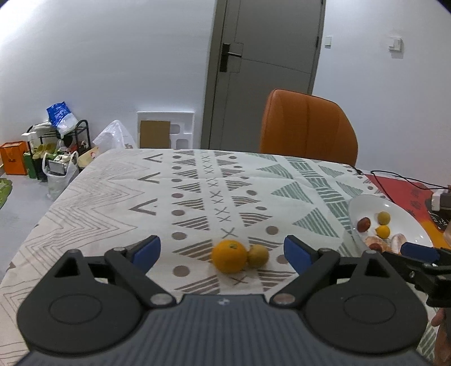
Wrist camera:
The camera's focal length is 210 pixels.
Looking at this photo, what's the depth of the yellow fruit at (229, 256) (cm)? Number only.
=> 21.5
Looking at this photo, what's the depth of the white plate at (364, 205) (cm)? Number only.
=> 33.2
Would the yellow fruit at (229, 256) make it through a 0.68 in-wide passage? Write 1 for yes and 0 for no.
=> 0
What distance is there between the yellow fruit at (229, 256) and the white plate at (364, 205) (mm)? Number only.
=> 287
